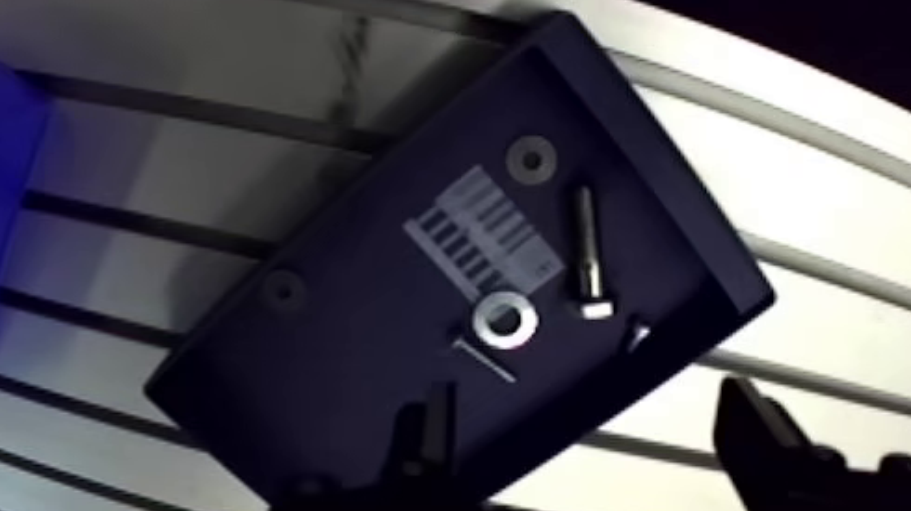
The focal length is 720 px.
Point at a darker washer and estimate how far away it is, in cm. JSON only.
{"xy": [530, 158], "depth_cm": 24.2}
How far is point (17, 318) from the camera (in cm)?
28.2
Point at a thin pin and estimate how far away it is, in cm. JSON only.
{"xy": [486, 357], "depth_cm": 27.3}
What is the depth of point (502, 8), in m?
0.224
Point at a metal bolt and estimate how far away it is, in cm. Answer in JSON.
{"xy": [586, 249], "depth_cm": 24.6}
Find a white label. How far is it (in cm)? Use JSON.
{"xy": [486, 246], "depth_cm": 25.6}
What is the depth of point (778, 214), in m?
0.254
